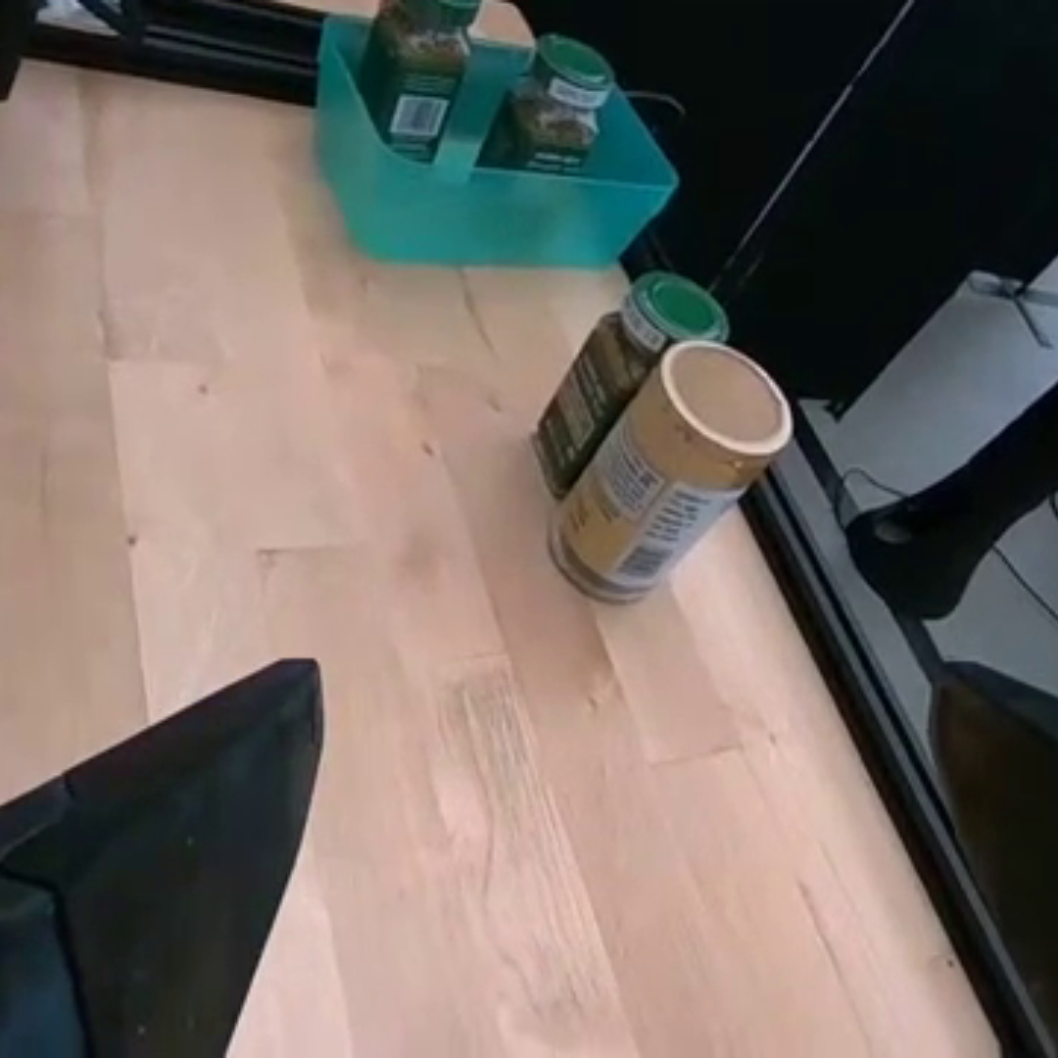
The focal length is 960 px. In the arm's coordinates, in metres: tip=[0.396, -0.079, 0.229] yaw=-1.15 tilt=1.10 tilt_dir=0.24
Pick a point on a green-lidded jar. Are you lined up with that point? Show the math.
Green-lidded jar: at (671, 312)
Spot straight below the gripper: below the image
Error right in the image ≈ 0.089 m
Error up in the image ≈ 0.269 m
Image right, in the arm's axes = (cos(yaw), sin(yaw)) = (cos(-1.15), sin(-1.15)) = (0.408, -0.913)
Image up, in the arm's axes = (-sin(yaw), cos(yaw)) = (0.913, 0.408)
Move = error right × image right + error up × image up = 0.089 × (0.408, -0.913) + 0.269 × (0.913, 0.408) = (0.282, 0.028) m
Goal = tip + move = (0.396, -0.079) + (0.282, 0.028) = (0.678, -0.051) m
Distance to move = √(0.282² + 0.028²) = 0.283 m
Lined up (within 0.02 m)? 0.283 ≥ 0.02, so no
